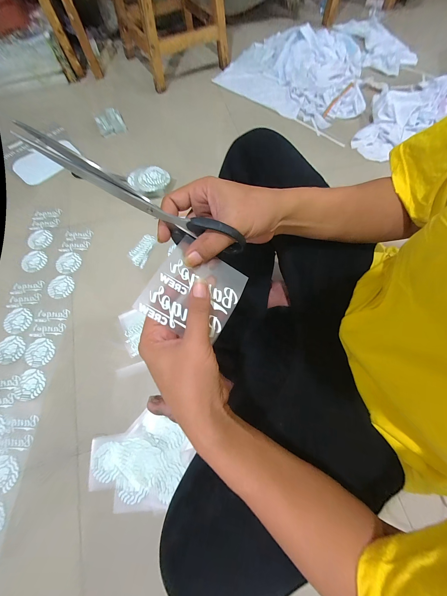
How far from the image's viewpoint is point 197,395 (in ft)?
0.652

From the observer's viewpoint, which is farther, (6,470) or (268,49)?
(268,49)

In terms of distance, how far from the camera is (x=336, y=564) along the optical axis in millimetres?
199

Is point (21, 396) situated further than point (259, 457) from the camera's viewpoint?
Yes

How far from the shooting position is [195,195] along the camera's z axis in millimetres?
253

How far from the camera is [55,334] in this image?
55.8cm

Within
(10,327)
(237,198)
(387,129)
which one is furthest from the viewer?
(387,129)

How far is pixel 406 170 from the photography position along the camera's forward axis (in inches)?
12.40

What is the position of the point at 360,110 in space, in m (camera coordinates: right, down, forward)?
(0.495, -0.679, 0.830)

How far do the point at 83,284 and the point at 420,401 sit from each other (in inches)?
27.61

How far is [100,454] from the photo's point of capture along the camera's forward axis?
0.466 metres

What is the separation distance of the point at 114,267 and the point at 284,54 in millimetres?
1034

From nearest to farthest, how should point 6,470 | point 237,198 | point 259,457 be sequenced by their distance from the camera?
1. point 259,457
2. point 237,198
3. point 6,470

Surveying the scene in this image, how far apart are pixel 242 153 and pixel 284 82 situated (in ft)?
2.542

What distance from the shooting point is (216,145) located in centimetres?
80.6

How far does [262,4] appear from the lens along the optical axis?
1022mm

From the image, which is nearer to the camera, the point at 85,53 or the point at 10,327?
the point at 10,327

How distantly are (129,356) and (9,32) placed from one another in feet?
4.023

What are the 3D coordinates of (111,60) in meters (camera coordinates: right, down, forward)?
(-0.441, -0.927, 0.913)

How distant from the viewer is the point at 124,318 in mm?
564

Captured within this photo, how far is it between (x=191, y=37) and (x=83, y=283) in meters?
0.959

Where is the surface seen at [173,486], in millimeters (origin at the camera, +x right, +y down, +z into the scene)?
(-99, 373, 443)

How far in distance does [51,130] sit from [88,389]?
35.11 inches
